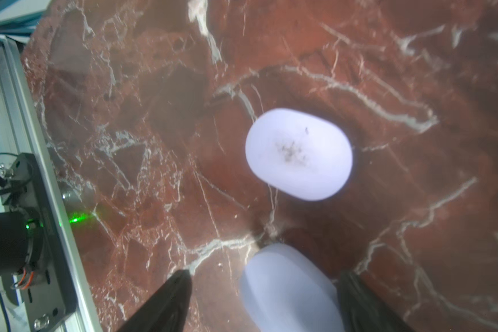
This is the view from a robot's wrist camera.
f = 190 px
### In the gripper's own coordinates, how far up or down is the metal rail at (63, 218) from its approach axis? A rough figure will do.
It's 6cm down.

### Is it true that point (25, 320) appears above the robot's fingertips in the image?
No.

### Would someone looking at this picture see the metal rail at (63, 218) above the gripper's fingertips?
Yes.

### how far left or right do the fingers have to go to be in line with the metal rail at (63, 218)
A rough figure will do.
Something like 23cm to the left.

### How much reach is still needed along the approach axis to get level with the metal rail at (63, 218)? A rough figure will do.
Looks like 11cm.

